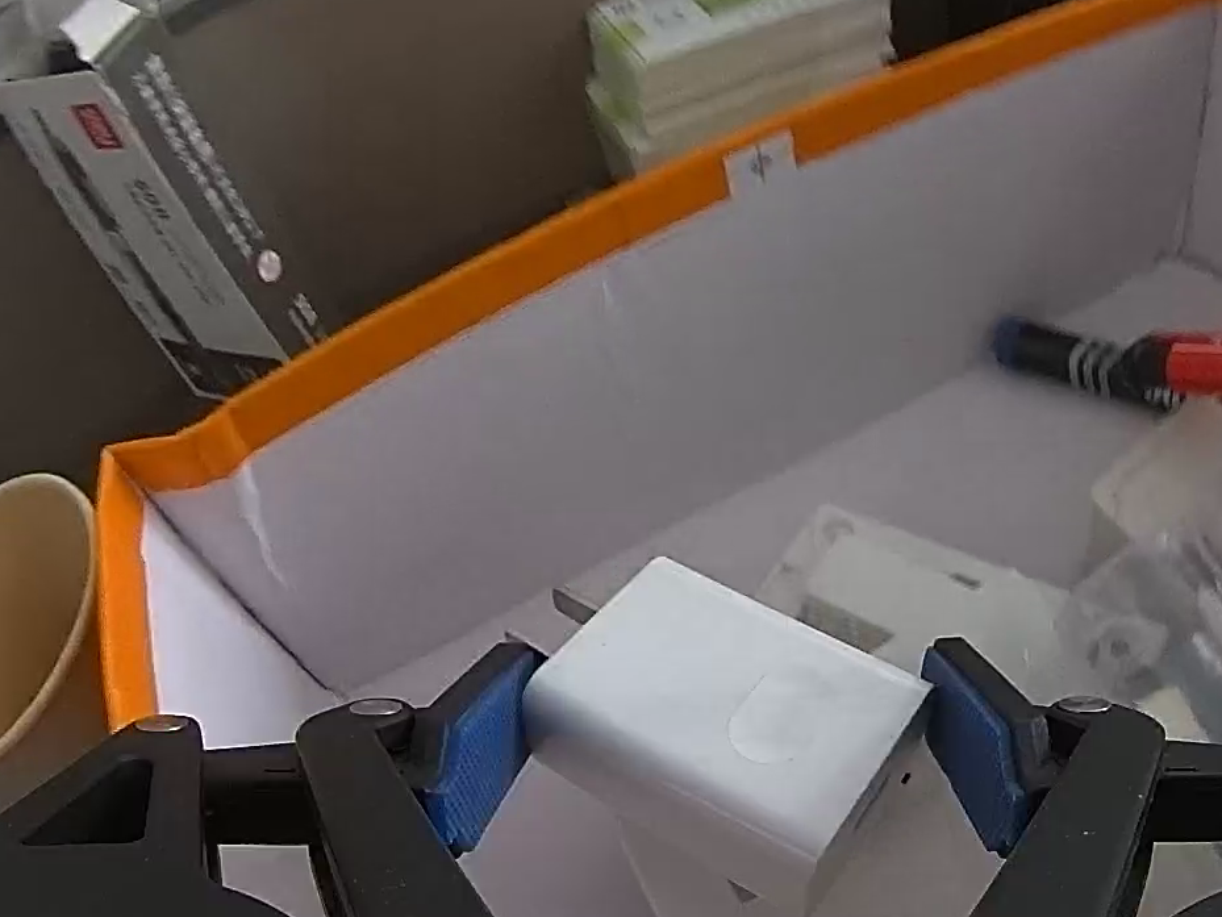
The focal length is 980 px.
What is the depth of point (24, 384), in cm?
30.0
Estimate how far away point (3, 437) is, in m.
0.308
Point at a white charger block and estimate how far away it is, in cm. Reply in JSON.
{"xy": [729, 729], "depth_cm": 12.6}
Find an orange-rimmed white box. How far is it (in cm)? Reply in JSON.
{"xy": [750, 337], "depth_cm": 21.7}
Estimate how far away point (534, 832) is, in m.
0.206
